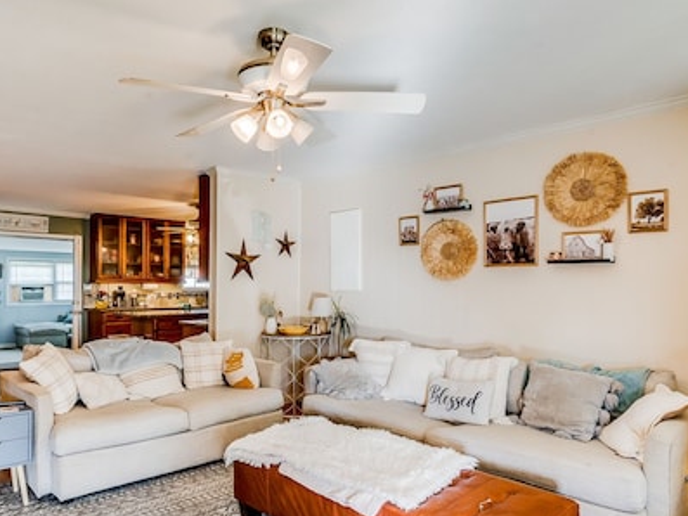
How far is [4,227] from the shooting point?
22.5 ft

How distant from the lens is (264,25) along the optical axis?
2.16 m

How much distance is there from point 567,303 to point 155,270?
6.47m

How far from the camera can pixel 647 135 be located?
3.48 meters

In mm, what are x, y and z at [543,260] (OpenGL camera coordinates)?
(1433, -29, -3877)

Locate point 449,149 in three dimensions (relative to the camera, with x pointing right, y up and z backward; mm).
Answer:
(852, 892, -4368)

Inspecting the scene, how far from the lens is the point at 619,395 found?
311 cm

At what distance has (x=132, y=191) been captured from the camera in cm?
591

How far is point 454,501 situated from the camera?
2.13m

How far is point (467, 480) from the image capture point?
93.1 inches

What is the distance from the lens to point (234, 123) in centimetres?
242

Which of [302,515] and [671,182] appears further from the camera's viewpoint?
[671,182]

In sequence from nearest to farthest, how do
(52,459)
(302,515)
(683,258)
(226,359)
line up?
(302,515) < (52,459) < (683,258) < (226,359)

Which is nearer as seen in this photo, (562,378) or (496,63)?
(496,63)

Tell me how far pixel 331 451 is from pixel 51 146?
3.32 meters

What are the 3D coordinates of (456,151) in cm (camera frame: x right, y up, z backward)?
(91, 88, -438)

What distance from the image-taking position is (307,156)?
453 cm

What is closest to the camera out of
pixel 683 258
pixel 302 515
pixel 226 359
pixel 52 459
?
pixel 302 515

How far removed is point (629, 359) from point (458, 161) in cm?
195

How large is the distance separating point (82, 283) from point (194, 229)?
1.97m

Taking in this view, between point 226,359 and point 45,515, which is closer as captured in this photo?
point 45,515

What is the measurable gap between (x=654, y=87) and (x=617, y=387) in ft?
5.66

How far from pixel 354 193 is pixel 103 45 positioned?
3.10m
